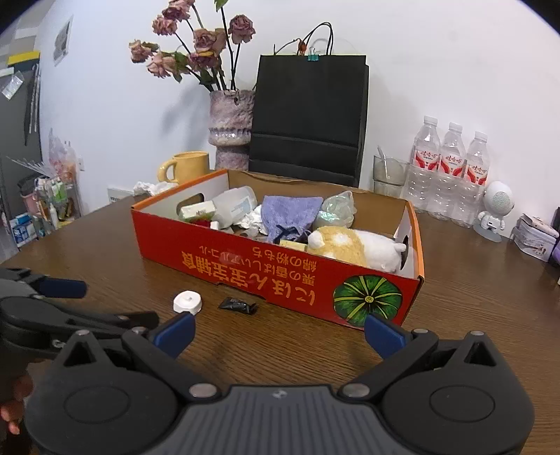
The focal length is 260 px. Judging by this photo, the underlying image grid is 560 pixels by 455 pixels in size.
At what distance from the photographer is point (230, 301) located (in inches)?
9.97

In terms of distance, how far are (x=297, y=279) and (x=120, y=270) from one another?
0.764ft

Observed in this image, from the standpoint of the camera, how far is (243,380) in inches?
7.18

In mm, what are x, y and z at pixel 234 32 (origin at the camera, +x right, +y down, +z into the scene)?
(-100, -476, 407)

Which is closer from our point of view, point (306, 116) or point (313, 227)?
point (313, 227)

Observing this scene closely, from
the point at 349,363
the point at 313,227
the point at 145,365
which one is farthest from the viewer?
the point at 313,227

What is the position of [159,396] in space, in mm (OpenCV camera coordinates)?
(-29, 34, 50)

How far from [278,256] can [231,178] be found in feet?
0.982

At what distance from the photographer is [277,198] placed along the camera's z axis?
1.365 ft

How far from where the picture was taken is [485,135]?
40.3 cm

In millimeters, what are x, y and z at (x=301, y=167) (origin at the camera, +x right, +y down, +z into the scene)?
(45, -188, 558)

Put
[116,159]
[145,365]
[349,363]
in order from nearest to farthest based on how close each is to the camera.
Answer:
[145,365] → [349,363] → [116,159]

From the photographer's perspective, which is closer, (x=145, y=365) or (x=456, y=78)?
(x=145, y=365)

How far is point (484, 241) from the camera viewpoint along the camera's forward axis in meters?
0.443

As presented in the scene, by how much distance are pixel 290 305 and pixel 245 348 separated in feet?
0.209

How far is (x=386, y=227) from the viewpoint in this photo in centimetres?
39.9

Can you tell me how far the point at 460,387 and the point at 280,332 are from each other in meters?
0.191

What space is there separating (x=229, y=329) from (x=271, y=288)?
56 mm

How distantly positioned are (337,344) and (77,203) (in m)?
2.011

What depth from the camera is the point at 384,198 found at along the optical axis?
380mm

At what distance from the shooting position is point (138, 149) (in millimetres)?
937

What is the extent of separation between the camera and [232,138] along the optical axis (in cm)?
59.9
